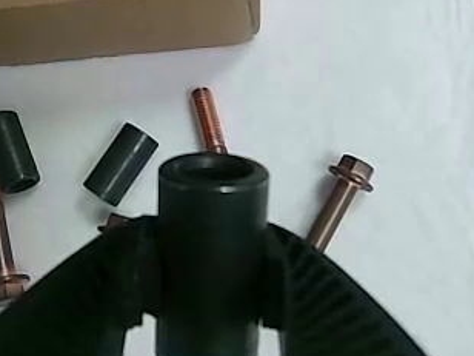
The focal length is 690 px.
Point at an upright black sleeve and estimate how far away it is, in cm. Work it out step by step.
Location: (210, 235)
Edges: (162, 266), (264, 269)
Span in the image = √((264 − 162)² + (269 − 266)²) = 102 px
Real span ≈ 2.0 cm
Depth = focal length × real span / span in the image = 690 × 2.0 / 102 = 13.5 cm
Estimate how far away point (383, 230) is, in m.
0.289
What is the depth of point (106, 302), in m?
0.110
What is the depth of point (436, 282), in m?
0.281
